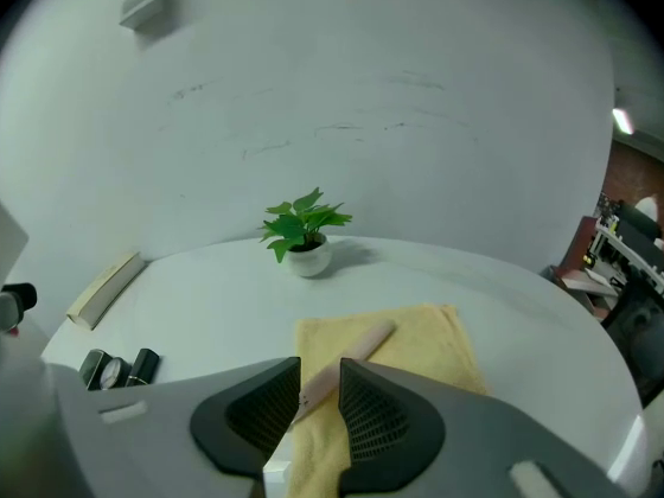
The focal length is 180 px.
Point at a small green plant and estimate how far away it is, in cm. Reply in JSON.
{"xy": [298, 223], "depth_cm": 19.7}
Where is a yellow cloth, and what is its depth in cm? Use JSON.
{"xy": [427, 343], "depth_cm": 13.6}
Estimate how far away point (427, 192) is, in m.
0.35
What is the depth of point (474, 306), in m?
0.16
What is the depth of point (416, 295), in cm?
18.7
